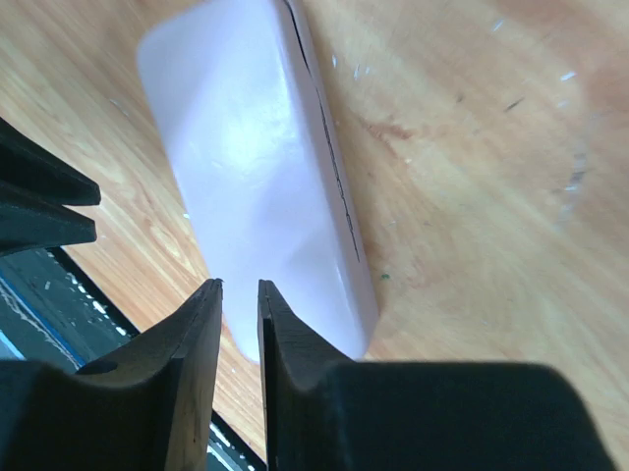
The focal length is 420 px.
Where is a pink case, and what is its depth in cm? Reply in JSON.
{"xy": [229, 73], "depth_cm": 16.3}
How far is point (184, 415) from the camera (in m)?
0.072
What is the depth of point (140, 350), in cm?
8.3
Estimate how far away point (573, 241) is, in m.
0.158
